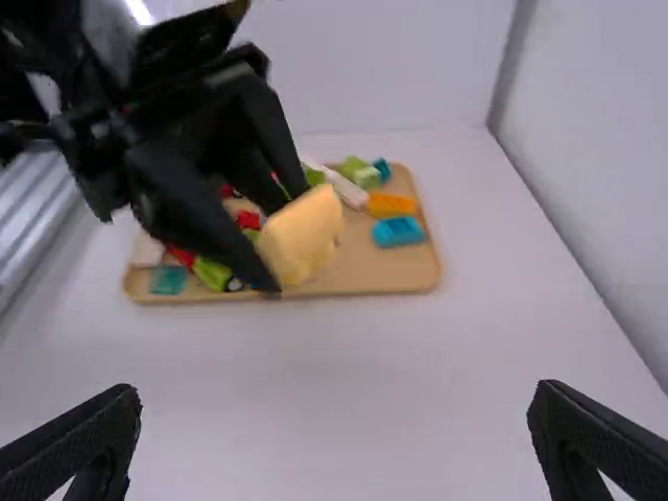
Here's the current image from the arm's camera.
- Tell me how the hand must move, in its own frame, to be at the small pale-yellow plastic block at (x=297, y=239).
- 0.6 inches to the left, 0.3 inches up, 3.1 inches forward
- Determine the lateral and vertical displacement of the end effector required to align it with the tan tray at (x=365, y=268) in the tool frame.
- 1.4 inches to the right, 6.4 inches down
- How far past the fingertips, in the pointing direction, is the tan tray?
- Roughly 14.8 inches
